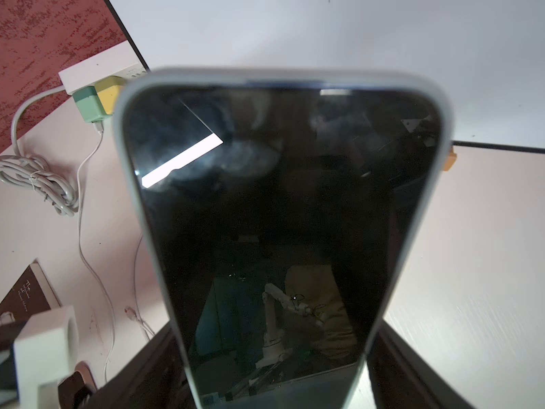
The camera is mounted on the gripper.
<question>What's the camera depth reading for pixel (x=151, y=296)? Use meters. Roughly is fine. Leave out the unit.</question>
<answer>0.36</answer>
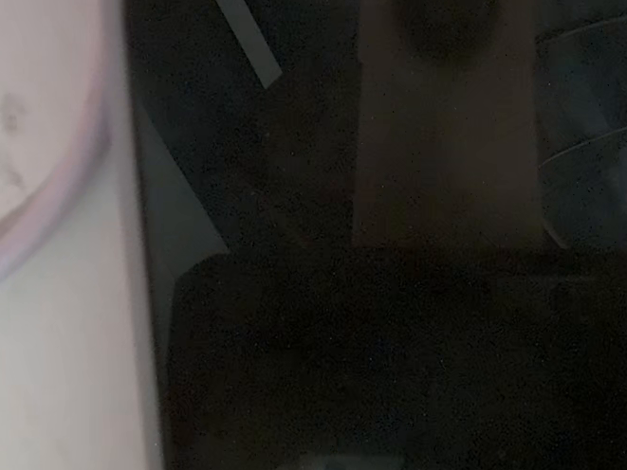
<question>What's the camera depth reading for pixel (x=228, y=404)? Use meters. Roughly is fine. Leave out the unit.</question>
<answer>0.08</answer>
